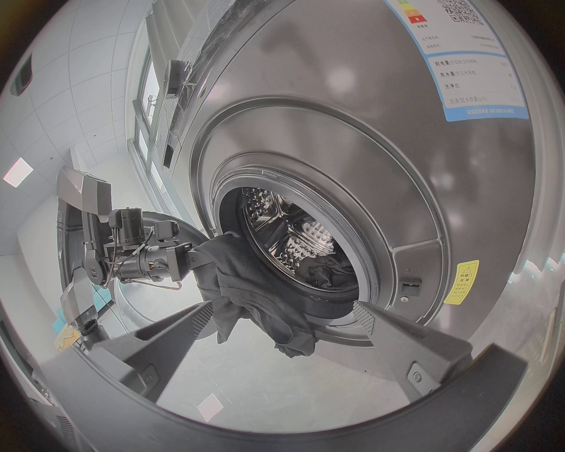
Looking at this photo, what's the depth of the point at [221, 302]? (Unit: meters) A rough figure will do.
About 0.23 m.
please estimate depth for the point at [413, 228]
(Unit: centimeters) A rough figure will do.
9 cm or so.
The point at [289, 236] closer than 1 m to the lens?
yes
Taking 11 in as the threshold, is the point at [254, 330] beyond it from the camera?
yes
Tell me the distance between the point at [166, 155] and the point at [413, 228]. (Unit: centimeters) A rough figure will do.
Somewhere around 43 cm.
